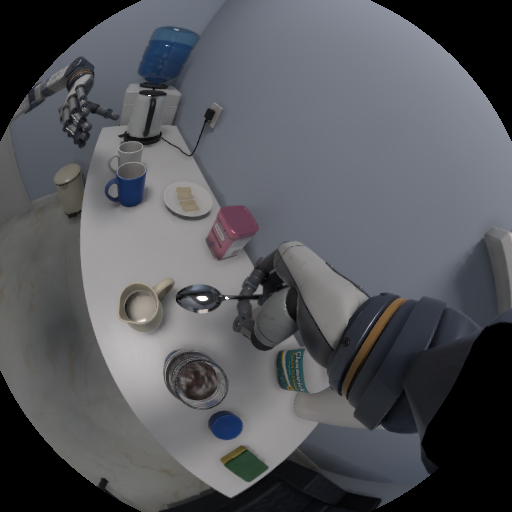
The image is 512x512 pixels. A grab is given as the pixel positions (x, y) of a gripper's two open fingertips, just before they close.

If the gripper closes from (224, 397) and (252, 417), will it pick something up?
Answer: No

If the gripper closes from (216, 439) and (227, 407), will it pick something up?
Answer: Yes

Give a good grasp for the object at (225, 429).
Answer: [[208, 434], [239, 412]]

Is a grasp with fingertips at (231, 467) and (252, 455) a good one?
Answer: No

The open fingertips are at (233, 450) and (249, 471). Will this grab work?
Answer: No

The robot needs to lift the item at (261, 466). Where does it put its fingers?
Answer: [[228, 472], [257, 452]]

